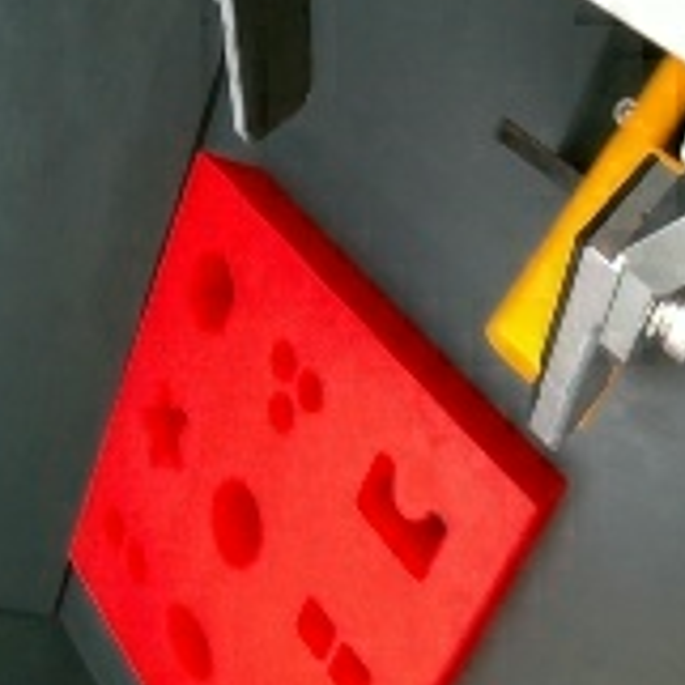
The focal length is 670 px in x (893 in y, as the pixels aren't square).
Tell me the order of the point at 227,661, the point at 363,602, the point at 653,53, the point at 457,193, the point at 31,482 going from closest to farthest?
1. the point at 653,53
2. the point at 363,602
3. the point at 457,193
4. the point at 227,661
5. the point at 31,482

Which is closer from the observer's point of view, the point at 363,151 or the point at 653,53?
the point at 653,53

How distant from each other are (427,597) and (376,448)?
55 millimetres

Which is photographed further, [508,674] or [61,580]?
[61,580]

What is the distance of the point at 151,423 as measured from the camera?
1.303 feet

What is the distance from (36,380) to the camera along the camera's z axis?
18.35 inches

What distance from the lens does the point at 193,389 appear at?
14.76 inches

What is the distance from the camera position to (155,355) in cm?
39.3

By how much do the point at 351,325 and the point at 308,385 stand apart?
0.121 ft

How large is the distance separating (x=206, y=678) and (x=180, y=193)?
0.230m

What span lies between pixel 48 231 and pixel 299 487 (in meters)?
0.223

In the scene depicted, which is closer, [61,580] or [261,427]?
[261,427]

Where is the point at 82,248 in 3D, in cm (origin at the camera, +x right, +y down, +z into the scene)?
(-17.0, -4.6, 44.1)

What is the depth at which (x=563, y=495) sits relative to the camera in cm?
31.1

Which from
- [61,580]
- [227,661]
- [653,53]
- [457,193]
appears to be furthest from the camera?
[61,580]

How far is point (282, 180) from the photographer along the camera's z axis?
40.1 centimetres

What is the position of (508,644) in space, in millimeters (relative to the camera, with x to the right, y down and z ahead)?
(83, 113, 327)

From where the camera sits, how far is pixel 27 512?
1.641 ft

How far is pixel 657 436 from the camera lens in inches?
11.30

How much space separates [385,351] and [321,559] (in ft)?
0.283

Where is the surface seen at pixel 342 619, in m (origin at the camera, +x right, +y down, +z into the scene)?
(0.000, 0.101, 0.322)

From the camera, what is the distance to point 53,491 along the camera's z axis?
0.498m

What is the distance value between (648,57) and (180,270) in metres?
0.249
